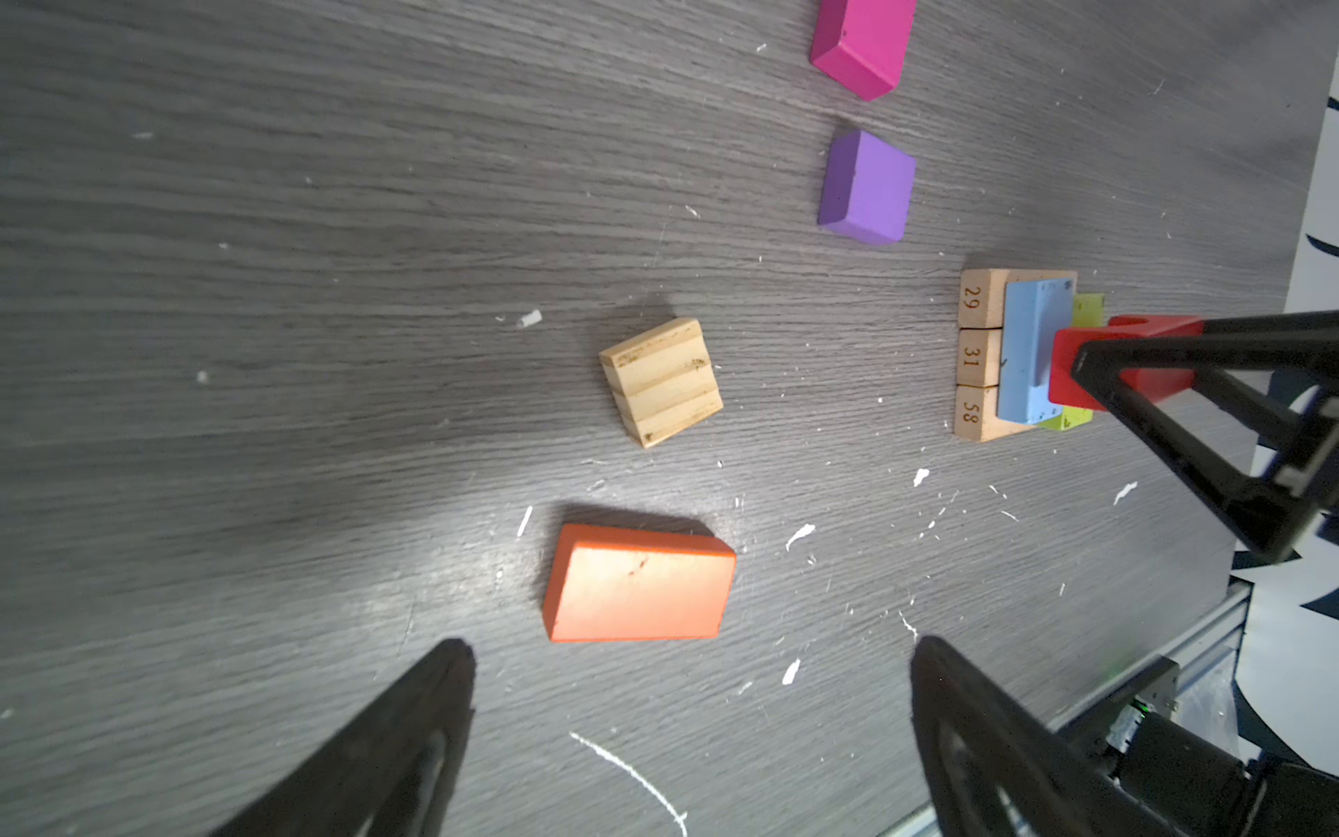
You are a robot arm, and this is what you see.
1. In the wrist camera image, does the orange block seen at (634, 585) need to be moved right or left to be at the purple block seen at (872, 172)?
Right
2. To drag the purple block seen at (872, 172) across to the tan cube seen at (657, 367), does it go up or down in the image?
Down
3. To reach the tan cube seen at (657, 367), does the blue block seen at (1039, 303) need to go left or right, judging by the image?
Left
4. Which side of the image would the magenta block seen at (862, 33) move toward on its way to the tan cube seen at (657, 367), the left or the right?
Left
5. If the gripper fingers can only open to 1.5 centimetres, is the tan cube seen at (657, 367) too wide to fit between them? True or false?
True
